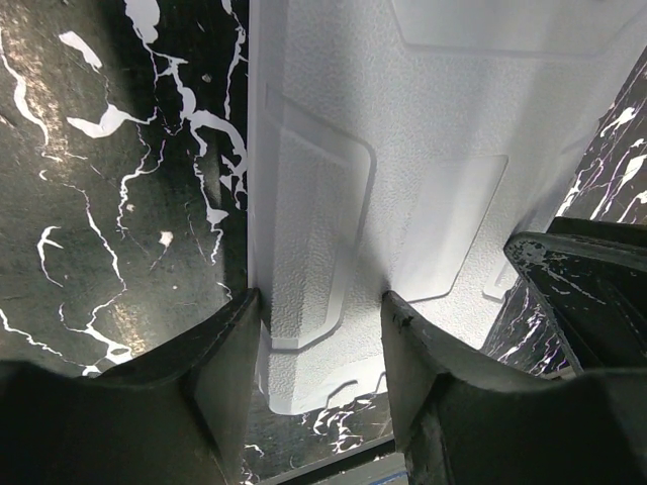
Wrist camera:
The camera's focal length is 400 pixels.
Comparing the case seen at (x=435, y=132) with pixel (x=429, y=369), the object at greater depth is the case seen at (x=435, y=132).
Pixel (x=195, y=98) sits 5 inches from the camera.
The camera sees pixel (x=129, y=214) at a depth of 6 inches.
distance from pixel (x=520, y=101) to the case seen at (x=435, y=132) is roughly 1 inch
